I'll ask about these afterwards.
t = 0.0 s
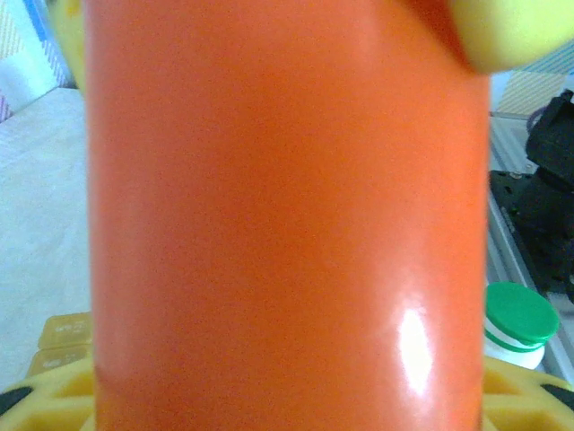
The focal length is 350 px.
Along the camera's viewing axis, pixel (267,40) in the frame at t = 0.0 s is 3.9 centimeters out.
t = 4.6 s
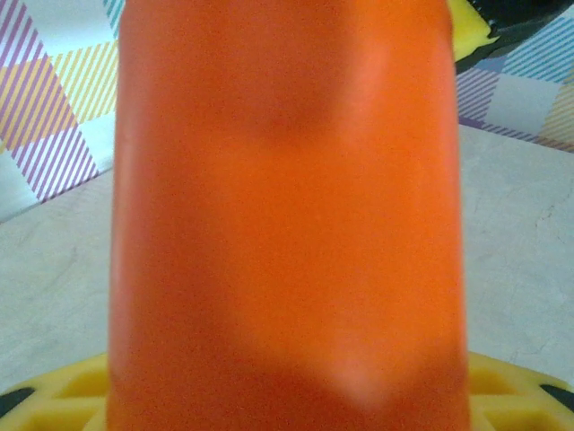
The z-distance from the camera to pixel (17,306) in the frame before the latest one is 31.6 centimeters.
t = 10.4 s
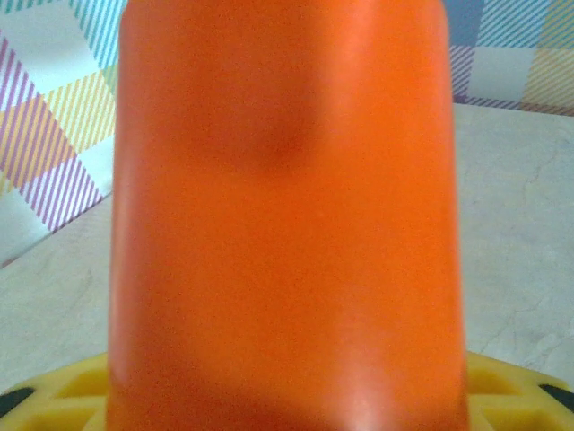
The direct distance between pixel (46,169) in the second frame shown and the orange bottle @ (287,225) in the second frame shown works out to 52.4 centimeters.
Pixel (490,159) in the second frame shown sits 52.4 centimeters from the camera.
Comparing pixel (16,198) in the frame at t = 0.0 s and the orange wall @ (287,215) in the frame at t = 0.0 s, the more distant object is pixel (16,198) in the frame at t = 0.0 s.
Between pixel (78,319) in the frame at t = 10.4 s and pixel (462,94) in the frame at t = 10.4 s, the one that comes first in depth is pixel (78,319) in the frame at t = 10.4 s.
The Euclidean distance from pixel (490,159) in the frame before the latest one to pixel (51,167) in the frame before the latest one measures 62.4 centimeters.
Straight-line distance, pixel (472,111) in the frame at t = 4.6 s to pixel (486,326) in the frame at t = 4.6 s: 47.5 centimeters.
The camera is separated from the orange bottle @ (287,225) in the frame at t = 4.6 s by 4.9 centimeters.
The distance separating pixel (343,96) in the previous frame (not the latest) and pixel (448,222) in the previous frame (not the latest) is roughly 2.6 centimeters.
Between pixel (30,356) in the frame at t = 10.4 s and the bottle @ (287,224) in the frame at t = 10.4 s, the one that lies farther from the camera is pixel (30,356) in the frame at t = 10.4 s.
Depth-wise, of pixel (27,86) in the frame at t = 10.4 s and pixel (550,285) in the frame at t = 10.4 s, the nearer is pixel (550,285) in the frame at t = 10.4 s.
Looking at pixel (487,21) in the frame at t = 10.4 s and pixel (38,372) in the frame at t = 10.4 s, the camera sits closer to pixel (38,372) in the frame at t = 10.4 s.
